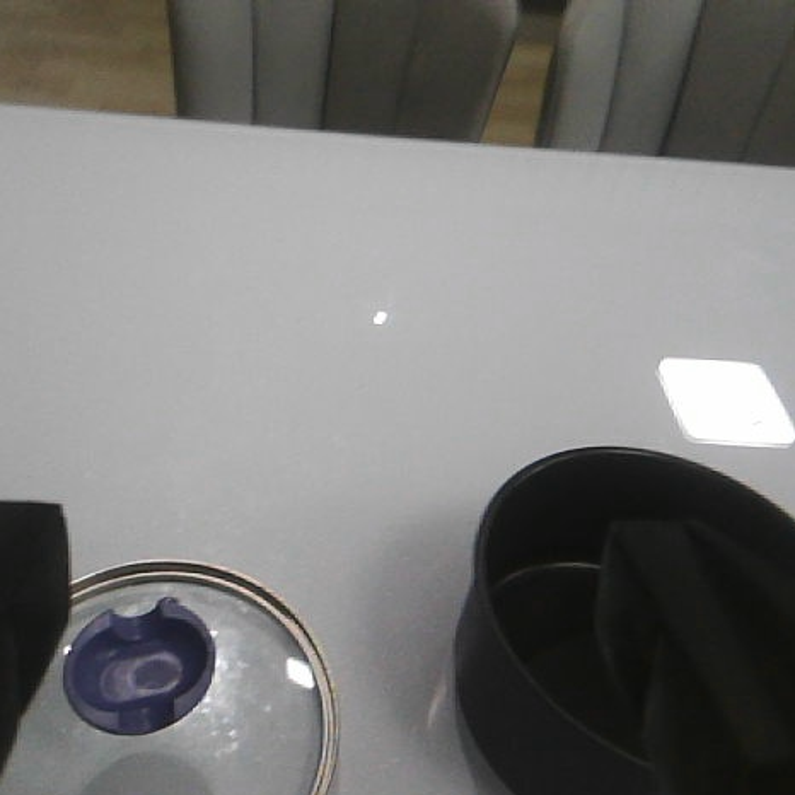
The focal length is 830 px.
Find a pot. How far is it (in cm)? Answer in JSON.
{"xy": [510, 717], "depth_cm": 34.5}
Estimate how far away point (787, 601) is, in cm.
8.4
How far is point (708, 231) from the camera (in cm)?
77.6
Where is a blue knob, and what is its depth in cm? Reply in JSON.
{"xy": [133, 667], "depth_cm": 35.2}
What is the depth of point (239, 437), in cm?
52.2
